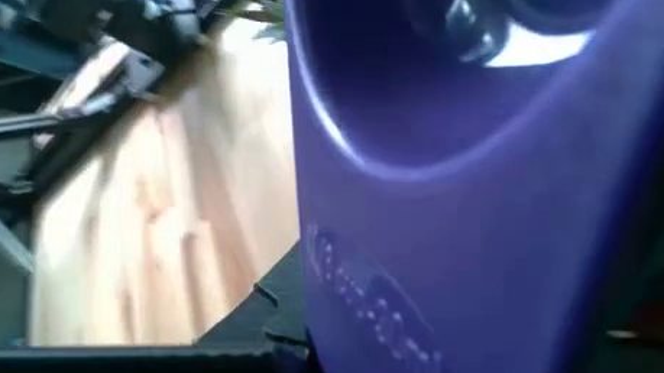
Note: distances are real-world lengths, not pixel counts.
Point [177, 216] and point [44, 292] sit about 28cm from each other.
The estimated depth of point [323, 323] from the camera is 7cm.
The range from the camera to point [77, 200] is 62cm.
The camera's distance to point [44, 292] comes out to 60cm.
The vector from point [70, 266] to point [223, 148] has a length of 29cm.
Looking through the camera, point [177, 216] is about 48cm away.
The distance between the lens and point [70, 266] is 58cm.
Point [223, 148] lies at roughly 46cm from the camera.
